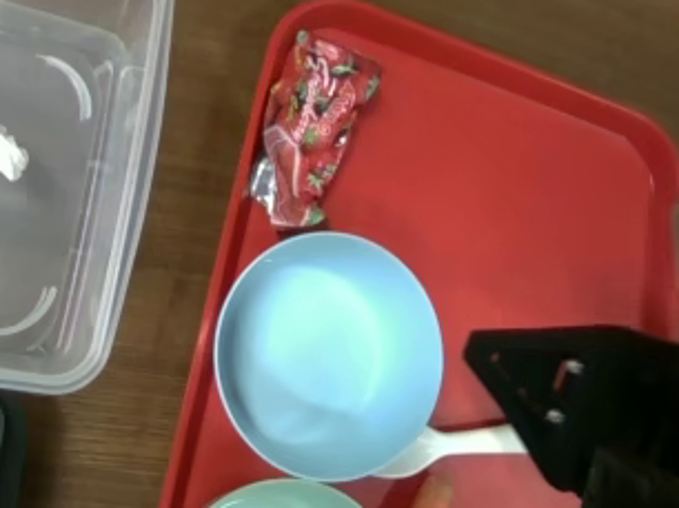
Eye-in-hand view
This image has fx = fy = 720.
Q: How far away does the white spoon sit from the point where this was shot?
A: 0.406 m.
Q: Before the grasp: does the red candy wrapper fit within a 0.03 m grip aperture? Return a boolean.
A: False
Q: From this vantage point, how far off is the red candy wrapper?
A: 0.408 m.
